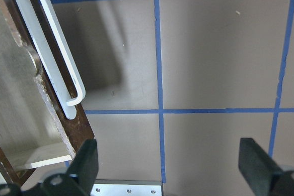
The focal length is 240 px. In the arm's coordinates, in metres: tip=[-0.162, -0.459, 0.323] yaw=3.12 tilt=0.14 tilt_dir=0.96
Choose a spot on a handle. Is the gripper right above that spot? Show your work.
Handle: at (63, 46)
Where the gripper would land: (173, 52)
Offset right in the image ≈ -0.144 m
Offset up in the image ≈ 0.040 m
Image right, in the arm's axes = (cos(yaw), sin(yaw)) = (cos(3.12), sin(3.12)) = (-1.000, 0.022)
Image up, in the arm's axes = (-sin(yaw), cos(yaw)) = (-0.022, -1.000)
Move = offset right × image right + offset up × image up = -0.144 × (-1.000, 0.022) + 0.040 × (-0.022, -1.000) = (0.143, -0.043) m
Goal = tip + move = (-0.162, -0.459) + (0.143, -0.043) = (-0.019, -0.502) m
Length of the move = √(0.143² + (-0.043)²) = 0.149 m
Lined up (within 0.02 m)? 0.149 ≥ 0.02, so no
